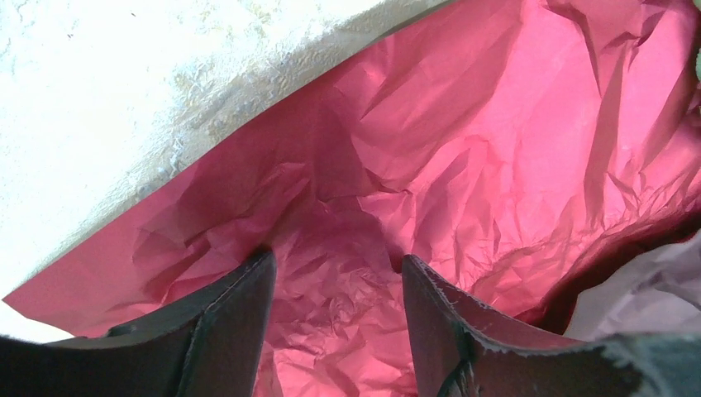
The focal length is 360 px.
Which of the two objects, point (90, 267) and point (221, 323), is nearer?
point (221, 323)

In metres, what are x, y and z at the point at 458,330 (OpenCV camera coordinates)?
(0.021, 0.026, 0.072)

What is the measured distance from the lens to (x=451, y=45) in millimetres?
113

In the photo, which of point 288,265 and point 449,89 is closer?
point 449,89

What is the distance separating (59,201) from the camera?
4.75 inches

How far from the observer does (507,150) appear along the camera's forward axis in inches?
5.84

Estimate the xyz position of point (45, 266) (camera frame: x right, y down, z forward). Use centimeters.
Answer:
(-11.4, 2.5, 13.0)

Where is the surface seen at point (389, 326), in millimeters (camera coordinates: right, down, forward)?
(17, 61, 171)

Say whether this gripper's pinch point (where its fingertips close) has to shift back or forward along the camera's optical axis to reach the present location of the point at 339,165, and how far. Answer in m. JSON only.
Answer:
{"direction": "back", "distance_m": 0.024}

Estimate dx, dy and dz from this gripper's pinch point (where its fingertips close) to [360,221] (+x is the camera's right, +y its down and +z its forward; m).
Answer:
(0.009, -0.016, -0.004)

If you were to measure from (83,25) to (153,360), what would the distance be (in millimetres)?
97

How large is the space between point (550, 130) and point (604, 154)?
1.35 inches

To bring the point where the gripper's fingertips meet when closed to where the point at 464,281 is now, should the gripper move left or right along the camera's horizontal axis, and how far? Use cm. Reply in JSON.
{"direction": "right", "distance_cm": 5.9}

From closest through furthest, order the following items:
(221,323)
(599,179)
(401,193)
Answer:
(221,323), (401,193), (599,179)

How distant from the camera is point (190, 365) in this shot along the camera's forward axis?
2.80 inches

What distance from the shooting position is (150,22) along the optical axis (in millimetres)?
103

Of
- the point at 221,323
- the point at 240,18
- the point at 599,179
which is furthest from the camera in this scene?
the point at 599,179

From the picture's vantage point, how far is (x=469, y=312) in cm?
8.4

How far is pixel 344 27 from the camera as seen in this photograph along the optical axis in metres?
0.12

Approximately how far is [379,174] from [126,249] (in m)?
0.09

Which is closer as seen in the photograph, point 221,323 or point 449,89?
point 221,323

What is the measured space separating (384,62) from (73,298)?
140 mm

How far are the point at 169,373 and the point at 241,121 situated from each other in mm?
83

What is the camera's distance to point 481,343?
0.06m

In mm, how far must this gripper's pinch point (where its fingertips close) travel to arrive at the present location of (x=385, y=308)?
37

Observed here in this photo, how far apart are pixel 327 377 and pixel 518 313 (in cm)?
10.9

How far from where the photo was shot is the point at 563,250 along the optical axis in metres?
0.17
